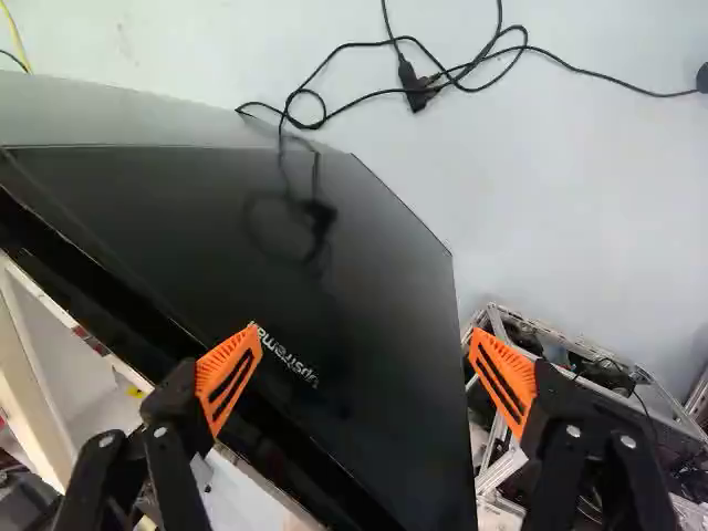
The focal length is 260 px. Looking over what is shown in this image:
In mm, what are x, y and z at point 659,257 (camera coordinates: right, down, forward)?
(859, -58, 745)

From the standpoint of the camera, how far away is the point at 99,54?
92.4 cm

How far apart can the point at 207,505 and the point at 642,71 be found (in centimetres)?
363.8

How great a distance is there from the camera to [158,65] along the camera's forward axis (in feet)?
2.908

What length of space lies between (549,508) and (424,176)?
841mm

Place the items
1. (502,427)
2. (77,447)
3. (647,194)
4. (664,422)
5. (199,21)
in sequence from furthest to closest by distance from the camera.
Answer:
(199,21) → (647,194) → (664,422) → (502,427) → (77,447)

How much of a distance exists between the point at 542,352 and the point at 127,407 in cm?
105.8

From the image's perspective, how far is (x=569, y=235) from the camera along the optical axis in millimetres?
783

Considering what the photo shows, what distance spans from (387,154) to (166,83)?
0.828m

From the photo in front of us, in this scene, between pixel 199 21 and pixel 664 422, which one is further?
pixel 199 21

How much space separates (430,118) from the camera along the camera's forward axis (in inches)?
29.72

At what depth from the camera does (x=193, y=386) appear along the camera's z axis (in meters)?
0.121

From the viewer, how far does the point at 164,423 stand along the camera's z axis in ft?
0.338

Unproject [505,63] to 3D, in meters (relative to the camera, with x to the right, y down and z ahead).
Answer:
(0.361, -0.549, 0.667)

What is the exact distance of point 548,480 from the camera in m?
0.087

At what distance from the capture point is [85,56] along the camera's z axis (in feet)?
3.083

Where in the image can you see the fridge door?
[365,243]

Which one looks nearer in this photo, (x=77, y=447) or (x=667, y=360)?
(x=77, y=447)
